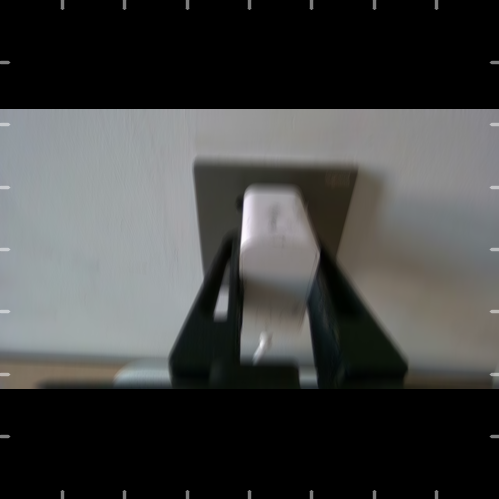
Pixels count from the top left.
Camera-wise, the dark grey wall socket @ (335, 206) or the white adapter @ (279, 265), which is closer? the white adapter
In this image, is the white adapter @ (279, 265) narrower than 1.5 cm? no
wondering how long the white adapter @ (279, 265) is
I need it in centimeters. 7.2 cm
